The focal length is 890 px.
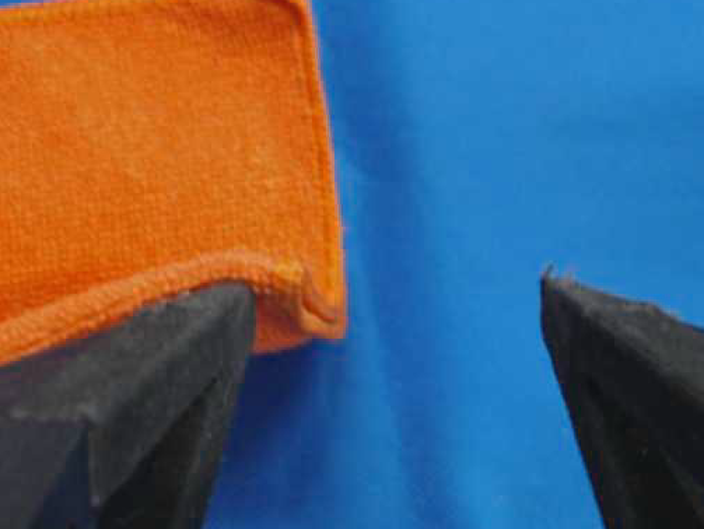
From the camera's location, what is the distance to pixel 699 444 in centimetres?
9.3

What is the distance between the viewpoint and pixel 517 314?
21.8 centimetres

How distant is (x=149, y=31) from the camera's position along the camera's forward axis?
224 millimetres

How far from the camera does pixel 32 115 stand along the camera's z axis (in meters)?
0.221

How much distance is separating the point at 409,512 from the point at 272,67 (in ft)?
0.372

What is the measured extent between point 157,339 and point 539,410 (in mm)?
126

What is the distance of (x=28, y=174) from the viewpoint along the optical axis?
0.710 ft

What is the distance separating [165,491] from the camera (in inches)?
4.79

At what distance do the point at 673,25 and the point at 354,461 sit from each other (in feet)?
0.465

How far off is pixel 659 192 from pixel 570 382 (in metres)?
0.099

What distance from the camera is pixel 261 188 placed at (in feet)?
0.710

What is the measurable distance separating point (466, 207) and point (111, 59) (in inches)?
3.81

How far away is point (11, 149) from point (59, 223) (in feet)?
0.076

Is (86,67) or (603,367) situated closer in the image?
(603,367)

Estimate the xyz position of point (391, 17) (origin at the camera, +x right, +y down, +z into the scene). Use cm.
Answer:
(1.0, -6.5, 23.6)

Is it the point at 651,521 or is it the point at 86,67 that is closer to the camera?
the point at 651,521

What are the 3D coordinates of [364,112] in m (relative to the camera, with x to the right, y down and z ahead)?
(0.003, -0.039, 0.230)

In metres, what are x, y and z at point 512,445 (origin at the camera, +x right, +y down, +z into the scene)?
(0.038, 0.043, 0.212)

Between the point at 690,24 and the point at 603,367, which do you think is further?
the point at 690,24

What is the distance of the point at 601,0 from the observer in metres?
0.238

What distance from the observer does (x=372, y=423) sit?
0.697 ft
